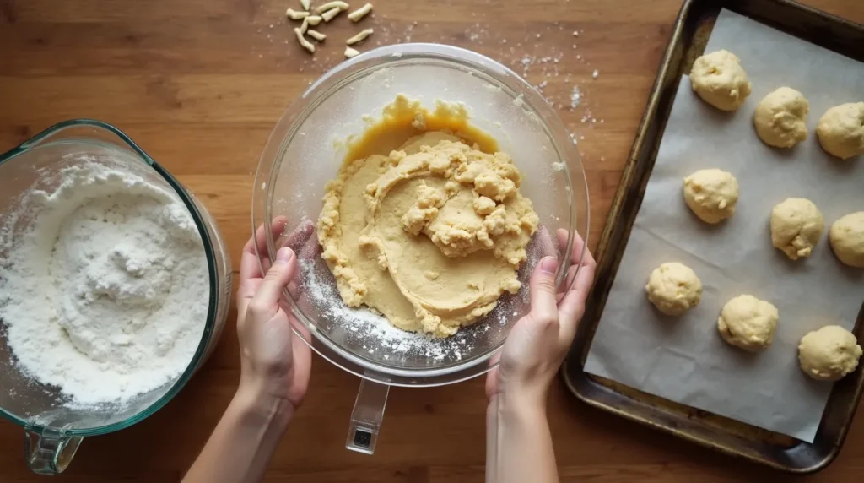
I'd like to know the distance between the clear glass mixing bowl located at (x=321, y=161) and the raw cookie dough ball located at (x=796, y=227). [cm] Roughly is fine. 42 centimetres
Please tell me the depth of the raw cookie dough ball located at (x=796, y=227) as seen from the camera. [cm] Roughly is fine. 67 centimetres
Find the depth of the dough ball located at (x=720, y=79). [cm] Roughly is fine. 66 centimetres
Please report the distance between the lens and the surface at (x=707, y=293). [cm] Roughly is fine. 70 centimetres
